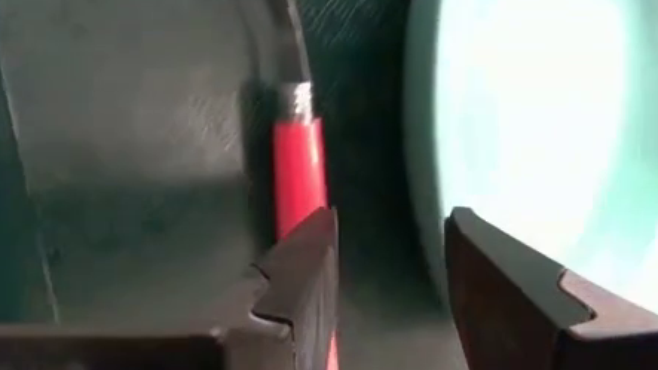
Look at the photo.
Right now, the red-handled fork located at x=299, y=167 is 3 centimeters from the gripper tips.
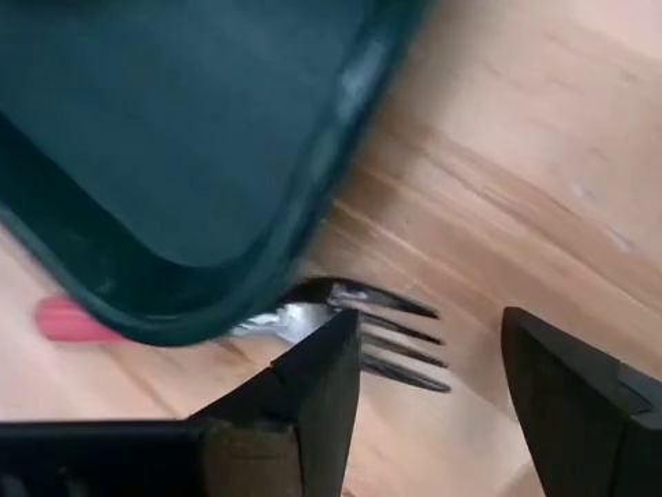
Right now, the tray located at x=164, y=124 is 11 centimeters from the gripper tips.
